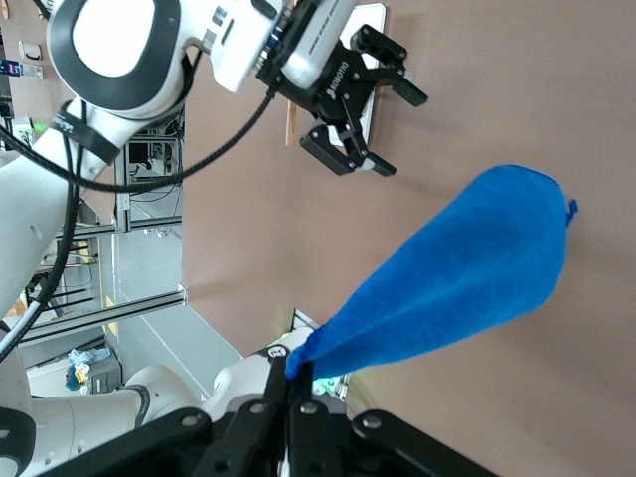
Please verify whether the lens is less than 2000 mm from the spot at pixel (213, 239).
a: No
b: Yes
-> b
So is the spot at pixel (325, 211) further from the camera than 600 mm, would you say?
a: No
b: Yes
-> b
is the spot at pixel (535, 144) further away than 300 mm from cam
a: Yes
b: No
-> a
